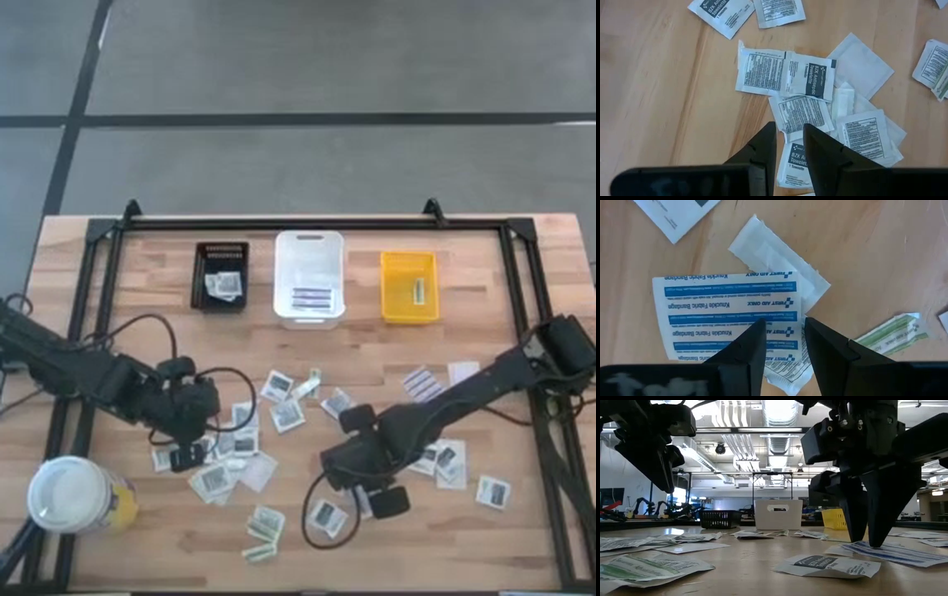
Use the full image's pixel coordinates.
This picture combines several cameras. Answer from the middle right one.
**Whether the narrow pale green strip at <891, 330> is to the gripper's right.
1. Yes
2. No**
1.

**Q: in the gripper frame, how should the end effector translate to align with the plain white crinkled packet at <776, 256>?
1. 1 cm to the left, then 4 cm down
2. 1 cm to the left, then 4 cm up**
2.

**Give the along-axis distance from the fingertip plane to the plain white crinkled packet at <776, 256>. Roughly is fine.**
1 cm.

